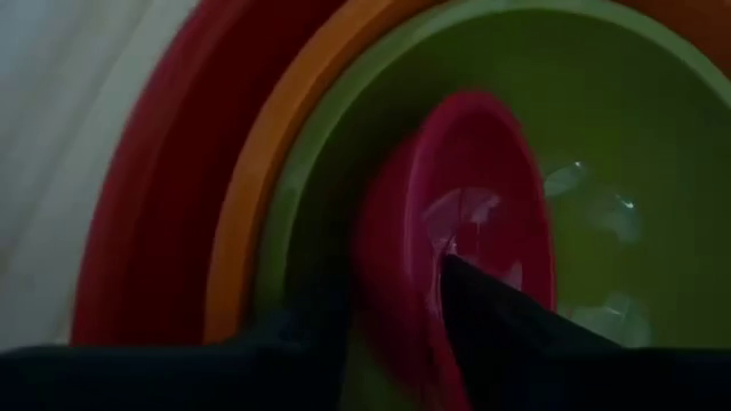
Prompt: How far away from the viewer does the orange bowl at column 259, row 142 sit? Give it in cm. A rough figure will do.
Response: The orange bowl at column 259, row 142 is at a depth of 8 centimeters.

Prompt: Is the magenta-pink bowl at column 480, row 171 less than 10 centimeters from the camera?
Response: No

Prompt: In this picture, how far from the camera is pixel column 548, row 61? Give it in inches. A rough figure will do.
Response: Pixel column 548, row 61 has a depth from the camera of 5 inches.

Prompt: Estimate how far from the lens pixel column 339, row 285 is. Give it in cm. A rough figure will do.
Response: Pixel column 339, row 285 is at a depth of 8 centimeters.

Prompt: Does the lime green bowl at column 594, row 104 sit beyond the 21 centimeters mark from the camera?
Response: No

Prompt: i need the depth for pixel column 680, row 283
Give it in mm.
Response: Relative to the camera, pixel column 680, row 283 sits at a depth of 151 millimeters.

